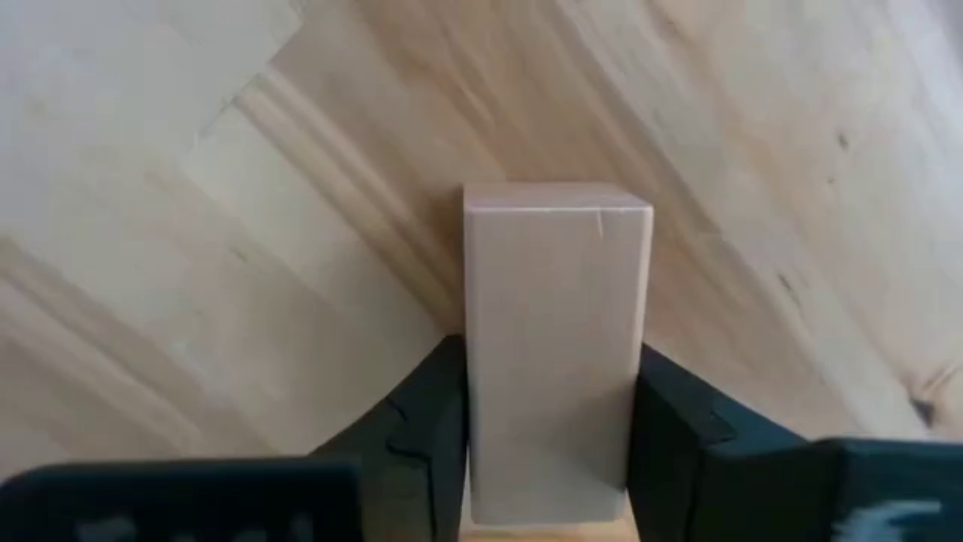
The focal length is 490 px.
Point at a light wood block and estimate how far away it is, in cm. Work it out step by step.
Location: (554, 348)
Endpoints: (467, 354), (638, 354)
Size in pixels = 638 - 467 = 171 px
Physical size ≈ 3.0 cm
Distance from the camera = focal length × physical size / size in pixels = 490 × 3.0 / 171 = 8.6 cm
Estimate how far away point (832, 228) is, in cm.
11.8
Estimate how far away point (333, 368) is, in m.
0.119
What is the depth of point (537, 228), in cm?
7.8
